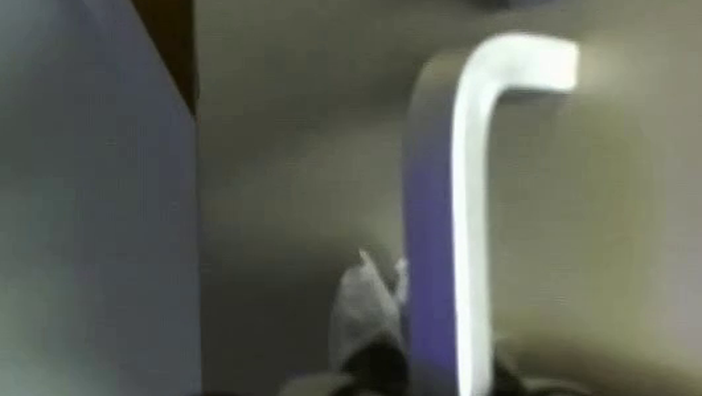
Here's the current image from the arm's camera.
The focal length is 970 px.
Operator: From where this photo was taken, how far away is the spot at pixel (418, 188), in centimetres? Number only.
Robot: 13.9
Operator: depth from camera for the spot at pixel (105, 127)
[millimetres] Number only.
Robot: 442
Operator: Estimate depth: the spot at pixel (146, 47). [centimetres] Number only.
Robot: 37.4
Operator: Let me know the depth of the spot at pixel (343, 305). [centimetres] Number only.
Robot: 16.4
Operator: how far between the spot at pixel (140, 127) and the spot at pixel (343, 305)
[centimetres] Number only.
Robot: 27.9
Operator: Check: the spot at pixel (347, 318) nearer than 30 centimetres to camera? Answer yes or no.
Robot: yes
